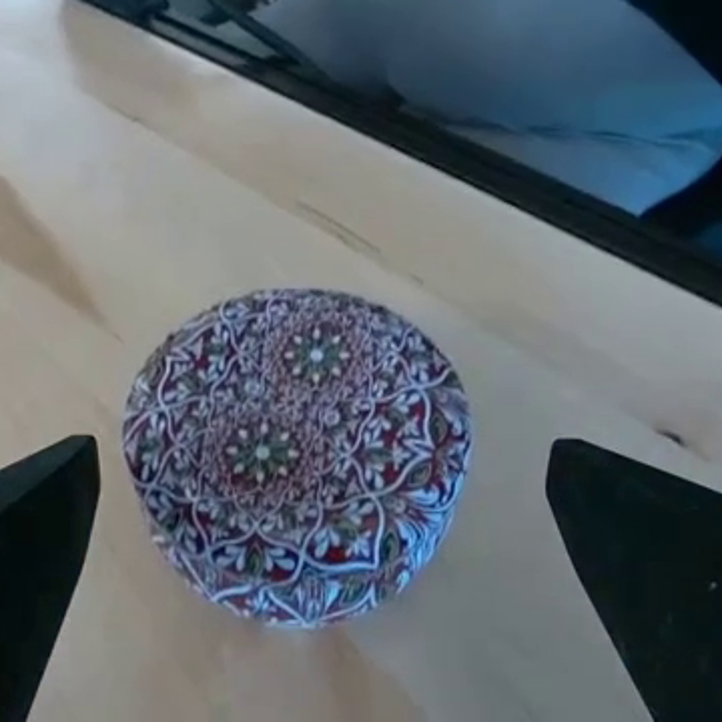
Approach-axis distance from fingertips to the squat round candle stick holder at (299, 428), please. about 2.6 cm
